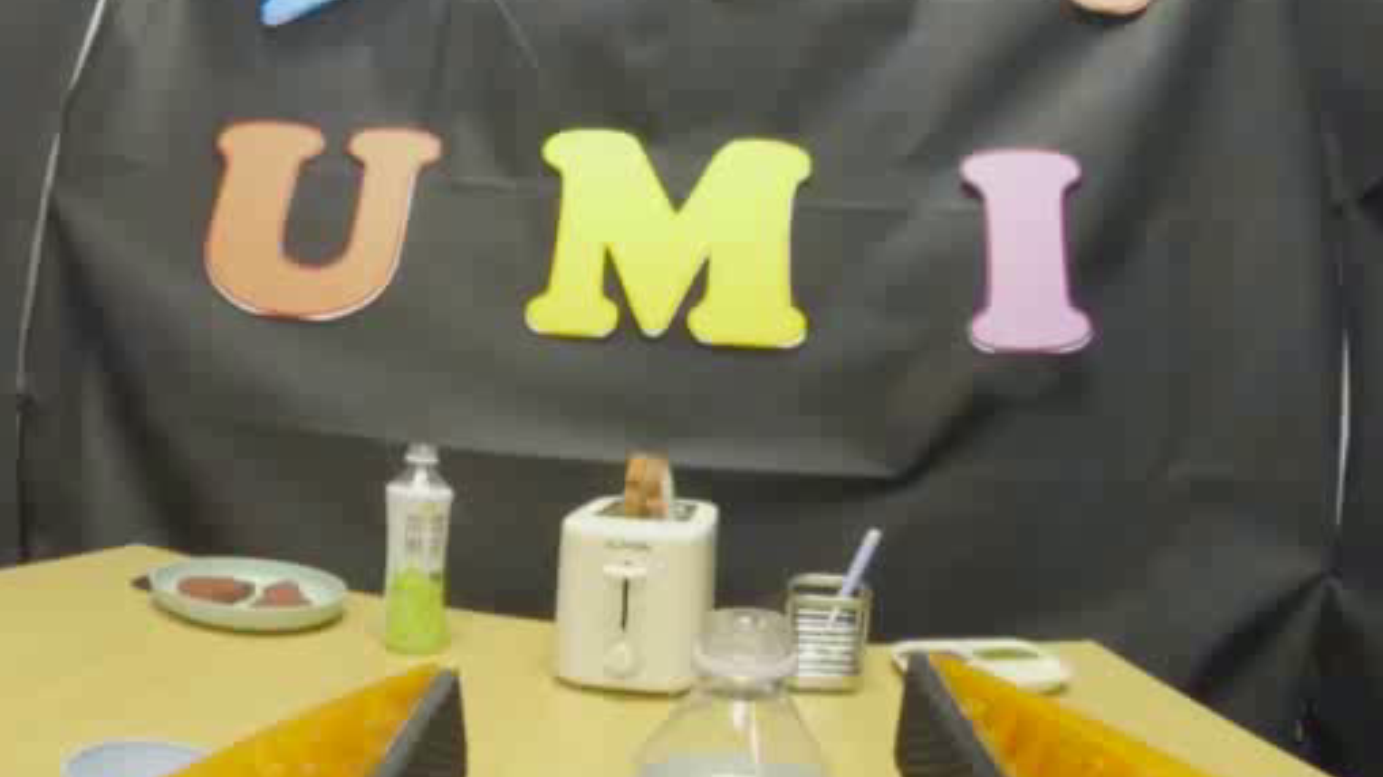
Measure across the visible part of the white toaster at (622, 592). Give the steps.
Real size ≈ 12.2 cm
Edge pixels: (557, 588), (711, 598)
Size in pixels = √((711 - 557)² + (598 - 588)²) = 154 px
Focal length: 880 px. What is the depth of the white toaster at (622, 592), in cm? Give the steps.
Depth = focal length · real size / size in pixels = 880 · 12.2 / 154 = 69.7 cm
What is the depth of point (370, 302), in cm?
101.0
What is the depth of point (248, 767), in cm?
9.7
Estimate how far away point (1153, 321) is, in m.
0.95
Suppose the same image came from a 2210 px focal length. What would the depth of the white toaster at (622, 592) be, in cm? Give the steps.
Depth = focal length · real size / size in pixels = 2210 · 12.2 / 154 = 175.1 cm
